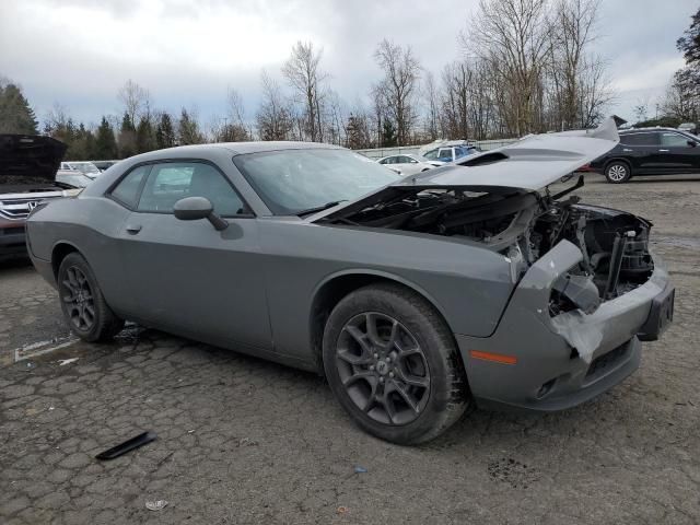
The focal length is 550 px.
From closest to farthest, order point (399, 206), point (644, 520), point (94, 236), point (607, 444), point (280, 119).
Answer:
1. point (644, 520)
2. point (607, 444)
3. point (399, 206)
4. point (94, 236)
5. point (280, 119)

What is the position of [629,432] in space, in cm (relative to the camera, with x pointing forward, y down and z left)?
(270, 83, -137)

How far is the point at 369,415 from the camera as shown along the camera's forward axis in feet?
9.10

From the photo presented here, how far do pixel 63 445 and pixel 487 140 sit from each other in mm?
39788

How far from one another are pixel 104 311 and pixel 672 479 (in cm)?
384

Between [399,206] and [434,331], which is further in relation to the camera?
[399,206]

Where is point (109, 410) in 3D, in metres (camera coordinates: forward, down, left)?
(3.29, 0.89, 1.44)

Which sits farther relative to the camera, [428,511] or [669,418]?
[669,418]

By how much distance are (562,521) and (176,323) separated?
265cm

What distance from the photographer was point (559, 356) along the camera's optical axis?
2.25m

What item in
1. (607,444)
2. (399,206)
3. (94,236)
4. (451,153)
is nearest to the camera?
(607,444)

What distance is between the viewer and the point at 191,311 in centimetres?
356

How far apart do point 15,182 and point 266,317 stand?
7.28 meters

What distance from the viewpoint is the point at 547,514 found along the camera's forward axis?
2.14 m

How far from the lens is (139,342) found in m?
4.49

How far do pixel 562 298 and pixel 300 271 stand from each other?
4.27 feet

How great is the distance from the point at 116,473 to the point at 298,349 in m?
1.07

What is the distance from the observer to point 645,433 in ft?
8.77

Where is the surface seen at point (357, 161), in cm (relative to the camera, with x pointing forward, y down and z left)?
(416, -76, -5)

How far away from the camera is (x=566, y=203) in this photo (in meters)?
3.35

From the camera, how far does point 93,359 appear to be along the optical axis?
4188mm

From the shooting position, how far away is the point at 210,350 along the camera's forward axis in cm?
418

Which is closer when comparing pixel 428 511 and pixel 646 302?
pixel 428 511
